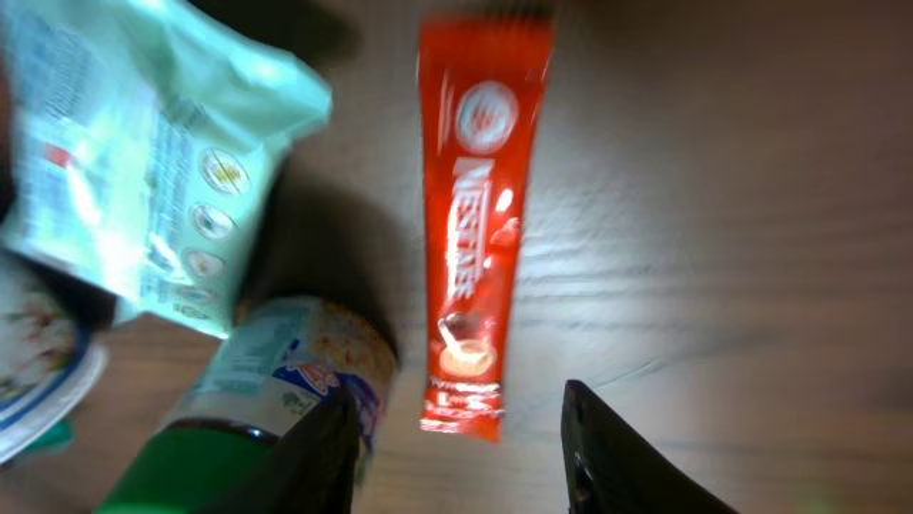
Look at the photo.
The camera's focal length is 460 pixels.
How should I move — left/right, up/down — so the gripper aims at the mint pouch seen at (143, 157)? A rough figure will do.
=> 0.08 m left, then 0.04 m up
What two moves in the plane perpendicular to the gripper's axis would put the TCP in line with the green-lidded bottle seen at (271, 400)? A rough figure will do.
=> 0.05 m left, then 0.02 m down
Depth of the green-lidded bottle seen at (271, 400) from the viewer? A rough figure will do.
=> 0.13 m
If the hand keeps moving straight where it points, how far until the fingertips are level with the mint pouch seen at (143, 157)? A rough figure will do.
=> 0.05 m
